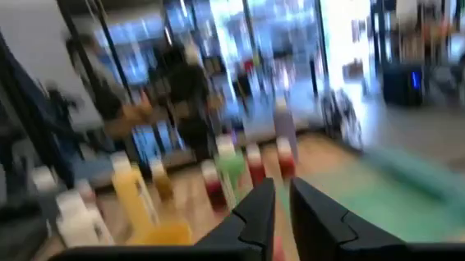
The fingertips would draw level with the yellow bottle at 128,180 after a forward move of 32.0 cm.
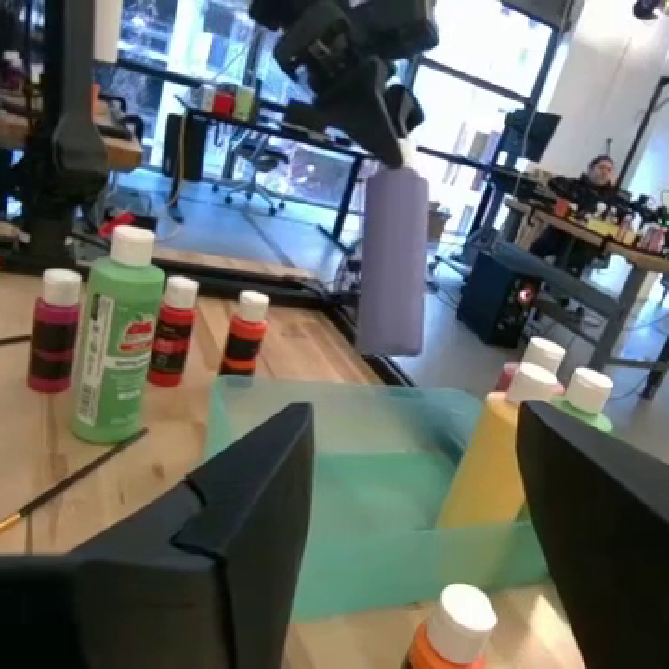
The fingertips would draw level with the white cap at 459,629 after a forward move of 10.1 cm.
